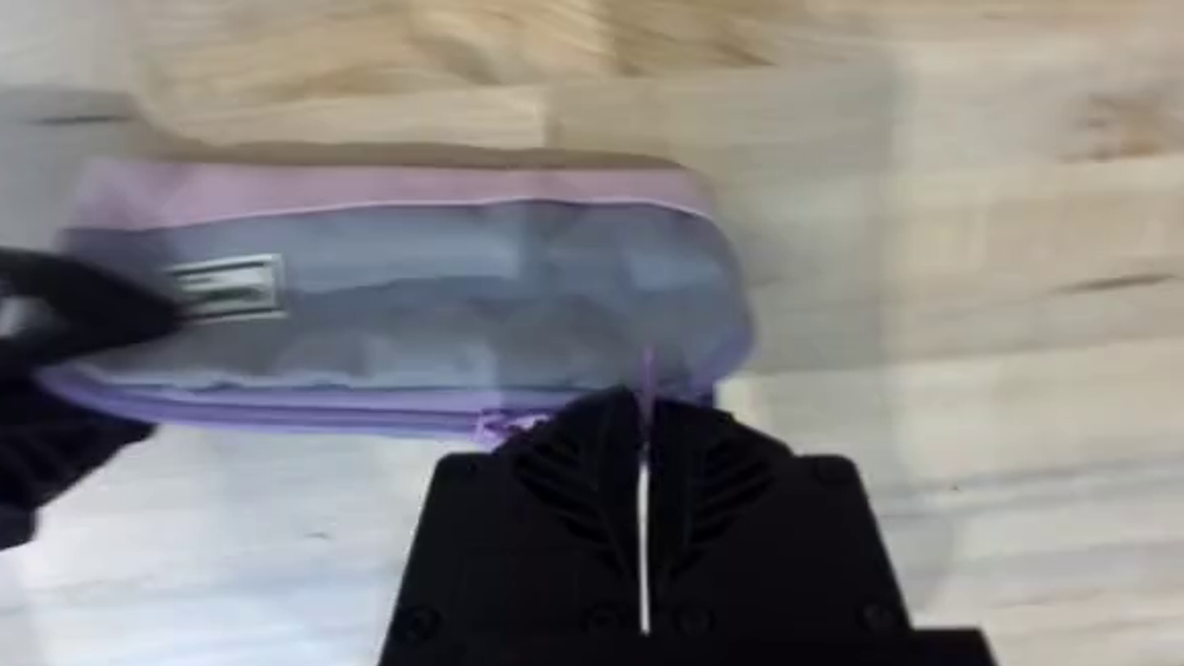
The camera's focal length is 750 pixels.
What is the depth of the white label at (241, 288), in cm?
22.5
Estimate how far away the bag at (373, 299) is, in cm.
23.2
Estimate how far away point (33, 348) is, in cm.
20.4
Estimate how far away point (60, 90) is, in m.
0.24
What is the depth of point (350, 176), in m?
0.24
